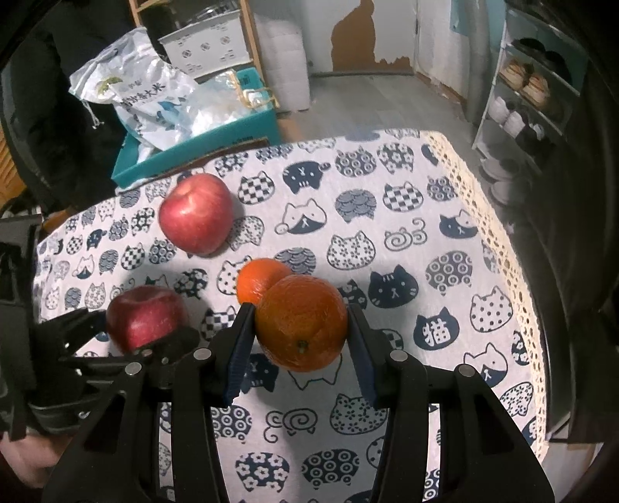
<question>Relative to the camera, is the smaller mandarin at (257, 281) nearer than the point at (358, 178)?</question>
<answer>Yes</answer>
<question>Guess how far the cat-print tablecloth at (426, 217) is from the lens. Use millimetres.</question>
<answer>196 mm</answer>
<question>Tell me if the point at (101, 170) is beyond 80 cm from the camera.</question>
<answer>No</answer>
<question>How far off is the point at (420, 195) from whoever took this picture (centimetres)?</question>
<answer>20.8 cm</answer>
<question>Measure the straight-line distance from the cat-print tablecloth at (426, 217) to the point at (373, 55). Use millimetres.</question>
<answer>1503 mm</answer>
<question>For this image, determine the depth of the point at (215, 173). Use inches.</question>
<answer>9.9 in</answer>
